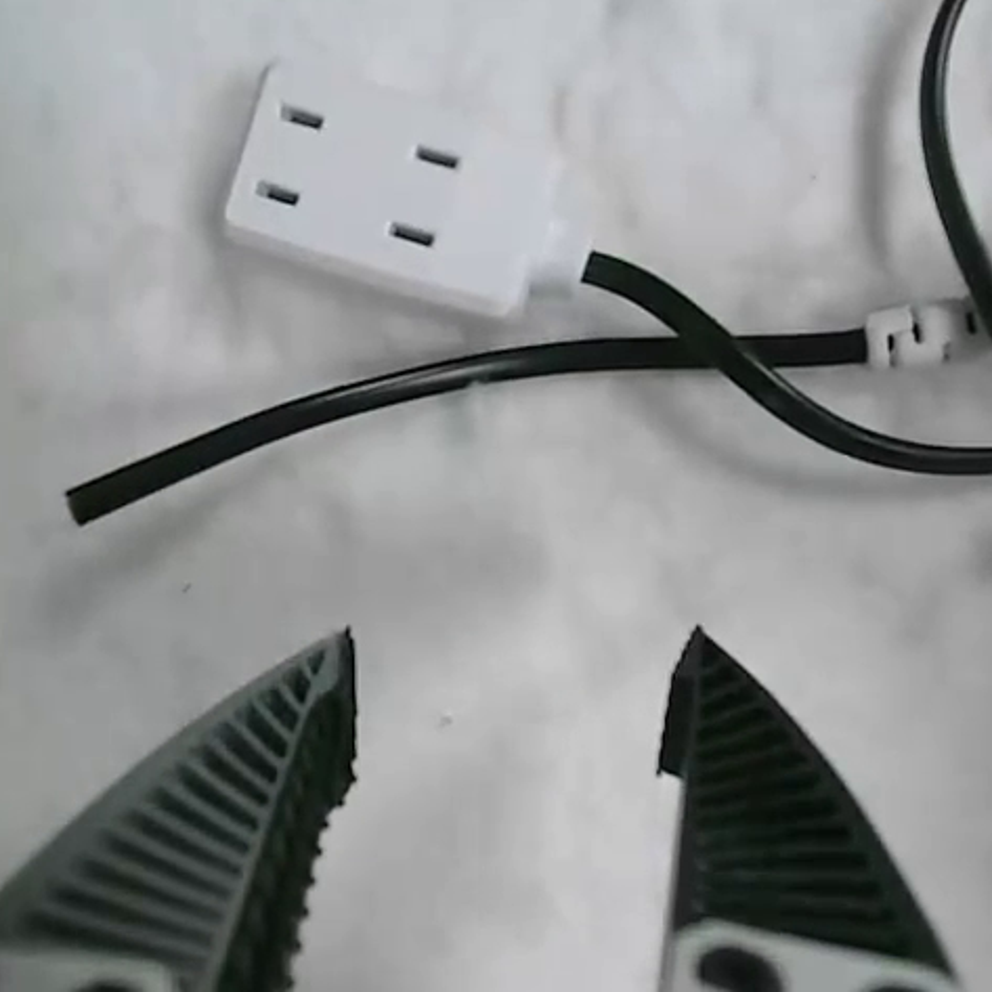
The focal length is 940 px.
how long is the corded plug at x=365, y=183
[inches] A rough figure will do. Return JSON.
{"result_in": 2}
would the corded plug at x=365, y=183 be more than 2 in across
Return JSON.
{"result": false}
